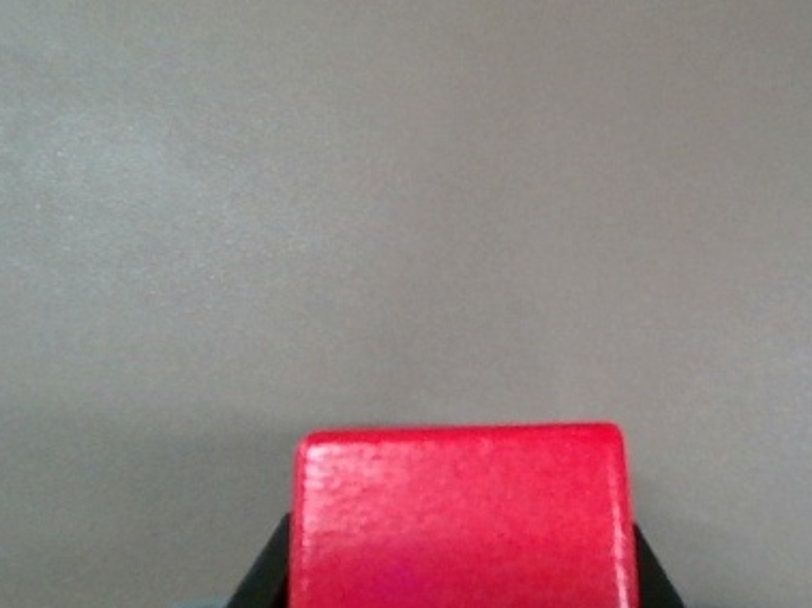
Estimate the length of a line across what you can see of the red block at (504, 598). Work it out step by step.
Actual size ~ 5.2 cm
Endpoints: (290, 598), (637, 598)
Size in pixels = 637 - 290 = 347 px
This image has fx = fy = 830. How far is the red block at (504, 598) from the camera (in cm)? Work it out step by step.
Depth = focal length * actual size / size in pixels = 830 * 5.2 / 347 = 12.4 cm
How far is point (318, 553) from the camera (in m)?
0.125
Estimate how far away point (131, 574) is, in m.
0.199
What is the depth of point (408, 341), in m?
0.218
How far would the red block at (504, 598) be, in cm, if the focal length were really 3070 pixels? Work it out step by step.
Depth = focal length * actual size / size in pixels = 3070 * 5.2 / 347 = 46.0 cm
